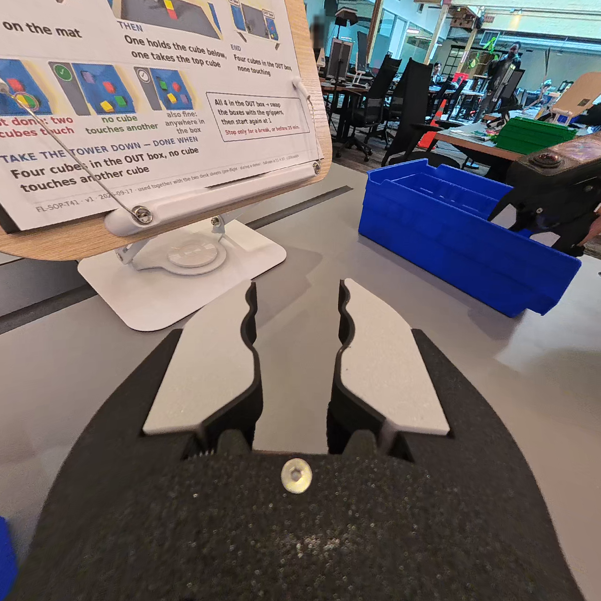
(1) Would you say the spot at <357, 83> or the spot at <552, 78> is farther from the camera?
Solution: The spot at <552, 78> sits farther back.
(2) In this image, is the spot at <350, 215> over 400 mm away from the camera? Answer yes or no.
Solution: yes
(3) Is the spot at <296, 43> less than 400 mm out from the lens? Answer yes or no.
Solution: yes
(4) Depth-wise, which is further back, the spot at <300, 251> or the spot at <342, 12>?
Solution: The more distant is the spot at <342, 12>.
(5) Camera-to-spot at <171, 195> range? Use mm.
Solution: Around 179 mm.
